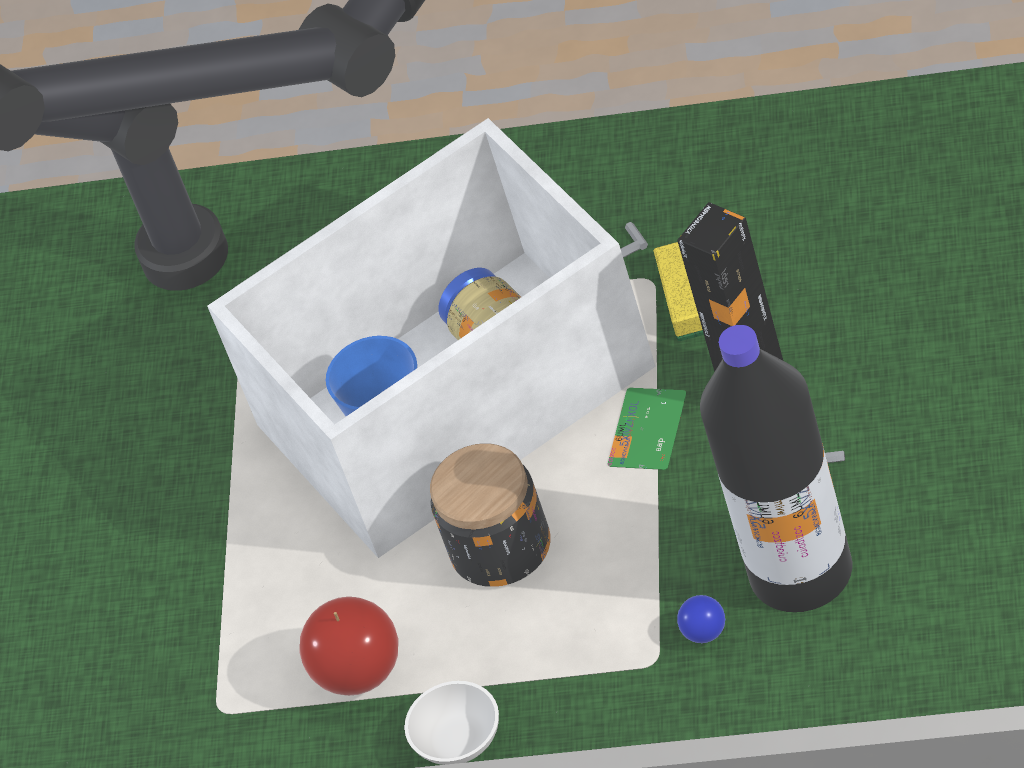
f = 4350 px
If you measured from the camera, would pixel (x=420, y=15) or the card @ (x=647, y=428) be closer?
card @ (x=647, y=428)

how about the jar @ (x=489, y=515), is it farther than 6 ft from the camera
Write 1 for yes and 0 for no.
1

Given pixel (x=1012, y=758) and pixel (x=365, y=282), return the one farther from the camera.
pixel (x=365, y=282)

